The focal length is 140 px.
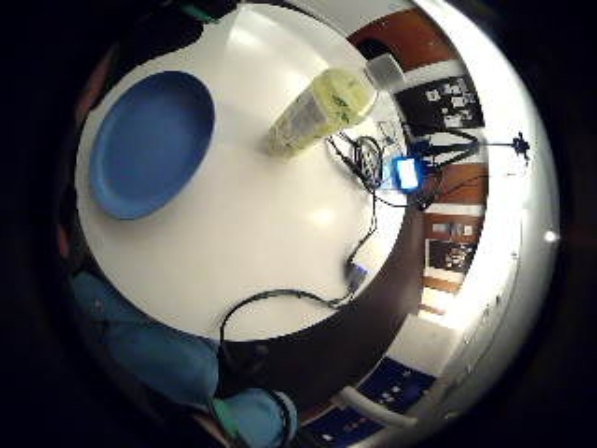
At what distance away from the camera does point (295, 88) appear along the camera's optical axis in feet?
0.77

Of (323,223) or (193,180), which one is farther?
(323,223)

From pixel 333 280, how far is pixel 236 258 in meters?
0.22

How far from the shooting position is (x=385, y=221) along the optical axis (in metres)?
0.44

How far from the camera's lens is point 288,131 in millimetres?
163

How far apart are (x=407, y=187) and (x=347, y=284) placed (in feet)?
1.48

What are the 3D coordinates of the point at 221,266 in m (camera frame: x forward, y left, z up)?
(0.179, 0.119, -0.073)

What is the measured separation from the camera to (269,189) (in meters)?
0.21

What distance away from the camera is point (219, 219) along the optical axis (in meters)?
0.18

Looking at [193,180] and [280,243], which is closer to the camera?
[193,180]

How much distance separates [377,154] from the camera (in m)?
0.40

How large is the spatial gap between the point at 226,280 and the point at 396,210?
58.6 centimetres

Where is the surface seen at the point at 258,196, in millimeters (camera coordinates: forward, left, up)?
(205, 67, 28)

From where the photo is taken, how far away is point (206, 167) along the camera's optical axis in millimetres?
166

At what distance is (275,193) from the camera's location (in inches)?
8.69

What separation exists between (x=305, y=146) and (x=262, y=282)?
21.9cm

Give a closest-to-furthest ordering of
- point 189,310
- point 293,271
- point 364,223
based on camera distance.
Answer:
1. point 189,310
2. point 293,271
3. point 364,223

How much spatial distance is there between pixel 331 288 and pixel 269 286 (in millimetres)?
151

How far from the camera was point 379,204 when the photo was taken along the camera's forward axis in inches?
16.39

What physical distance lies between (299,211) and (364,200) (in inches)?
8.45

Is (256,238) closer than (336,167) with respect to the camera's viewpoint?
Yes

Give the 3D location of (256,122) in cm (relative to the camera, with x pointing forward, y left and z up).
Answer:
(19.9, 7.7, 15.5)

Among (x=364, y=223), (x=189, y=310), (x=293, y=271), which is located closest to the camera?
(x=189, y=310)
